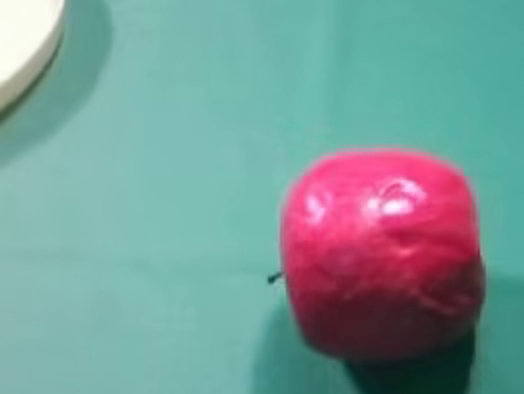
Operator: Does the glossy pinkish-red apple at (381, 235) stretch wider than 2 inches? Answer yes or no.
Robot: Yes
